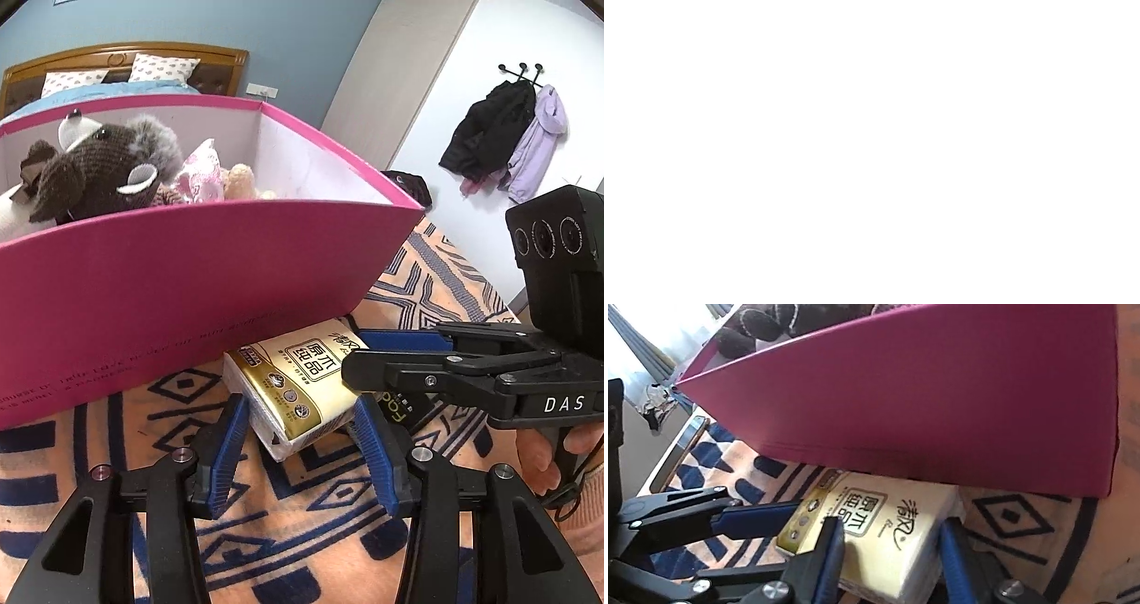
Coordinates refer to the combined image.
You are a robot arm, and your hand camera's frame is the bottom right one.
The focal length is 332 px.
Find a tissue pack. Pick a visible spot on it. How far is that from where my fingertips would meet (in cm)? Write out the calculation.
Where the fingertips would meet: pixel (892, 535), depth ~ 12.9 cm
Tissue pack: pixel (887, 537), depth ~ 12.4 cm
Ahead = object depth - fingertip depth = 12.4 - 12.9 = -0.5 cm
Right of the fingertips ~ -0.2 cm
Down from the fingertips ~ -0.1 cm
Distance = sqrt(ahead**2 + right**2 + down**2) = sqrt((-0.5)**2 + (-0.2)**2 + (-0.1)**2) = 0.5 cm
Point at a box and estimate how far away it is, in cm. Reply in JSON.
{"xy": [957, 397], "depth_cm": 10.8}
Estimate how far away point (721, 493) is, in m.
0.182
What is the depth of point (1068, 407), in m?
0.090
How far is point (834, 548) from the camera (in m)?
0.102
